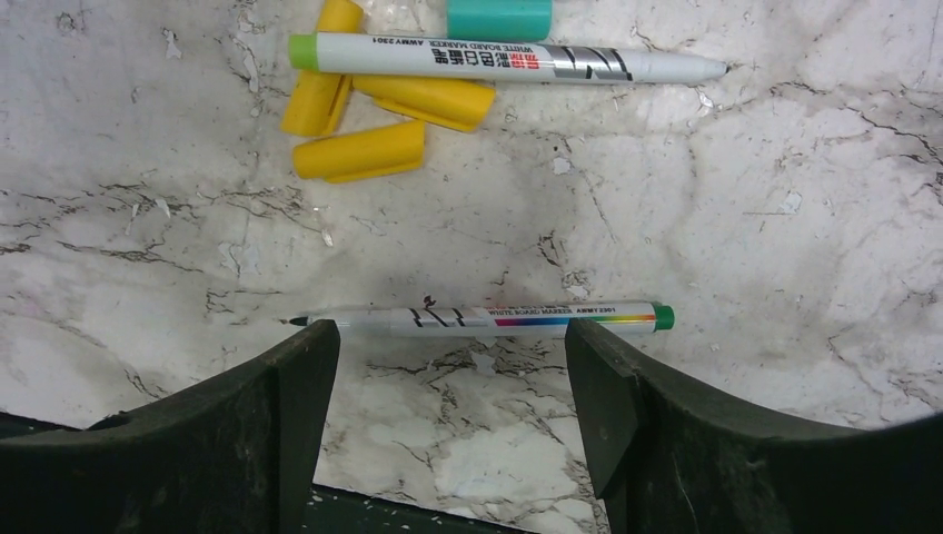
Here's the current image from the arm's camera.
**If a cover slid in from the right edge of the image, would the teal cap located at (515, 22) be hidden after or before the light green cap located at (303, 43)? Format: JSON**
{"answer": "before"}

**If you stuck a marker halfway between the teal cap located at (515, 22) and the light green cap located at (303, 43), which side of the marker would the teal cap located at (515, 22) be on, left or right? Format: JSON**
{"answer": "right"}

